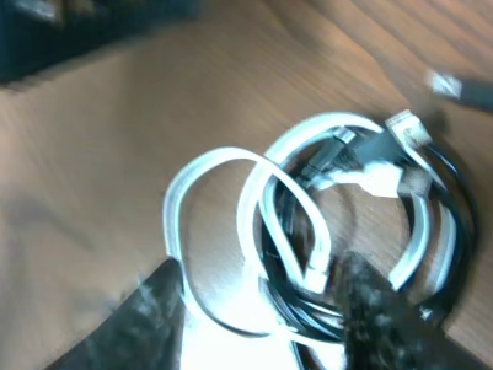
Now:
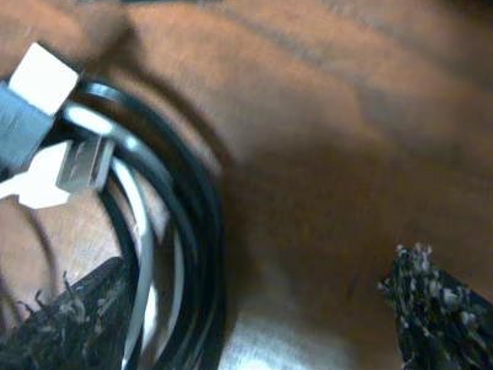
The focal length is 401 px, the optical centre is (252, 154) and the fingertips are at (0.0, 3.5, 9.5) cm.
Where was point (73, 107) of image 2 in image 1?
[411, 150]
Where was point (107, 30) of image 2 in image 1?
[429, 113]
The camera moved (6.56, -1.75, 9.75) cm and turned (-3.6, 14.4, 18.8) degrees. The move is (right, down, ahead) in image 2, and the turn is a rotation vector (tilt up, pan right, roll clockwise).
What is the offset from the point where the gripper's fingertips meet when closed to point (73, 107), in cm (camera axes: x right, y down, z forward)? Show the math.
Same point in image 1: (411, 150)
Lens distortion: small
Without the rotation = (411, 150) rotated by (3.6, -14.4, -18.8) degrees = (292, 94)
Shift in x = 292 - 73 = 219 px
Pixels from centre = 292 - 252 = 40 px
Depth = (focal length * move right - pixels from centre * move ahead) / shift = (401 * 6.56 - 40 * 9.75) / 219 = (2630.56 - 390) / 219 = 2240.56 / 219 = 10.2 cm
Right of the camera = (x - centre x) * depth / focal length = (73 - 252) * 10.2 / 401 = -4.6 cm
Down from the camera = (y - centre y) * depth / focal length = (107 - 154) * 10.2 / 401 = -1.2 cm
From the fingertips = (right, down, depth) - fingertips = (-4.6, -1.2, 10.2) - (0.0, 3.5, 9.5) = (-4.6, -4.7, 0.7) cm
Between the fingers? no
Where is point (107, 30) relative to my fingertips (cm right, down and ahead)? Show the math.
Same point in image 1: (429, 113)
Lens distortion: small
Without the rotation = (429, 113) rotated by (3.6, -14.4, -18.8) degrees = (297, 55)
Shift in x = 297 - 107 = 190 px
Pixels from centre = 297 - 252 = 45 px
Depth = (focal length * move right - pixels from centre * move ahead) / shift = (401 * 6.56 - 45 * 9.75) / 190 = (2630.56 - 438.75) / 190 = 2191.81 / 190 = 11.5 cm
Right of the camera = (x - centre x) * depth / focal length = (107 - 252) * 11.5 / 401 = -4.2 cm
Down from the camera = (y - centre y) * depth / focal length = (30 - 154) * 11.5 / 401 = -3.6 cm
From the fingertips = (right, down, depth) - fingertips = (-4.2, -3.6, 11.5) - (0.0, 3.5, 9.5) = (-4.2, -7.1, 2.0) cm
Between the fingers? no
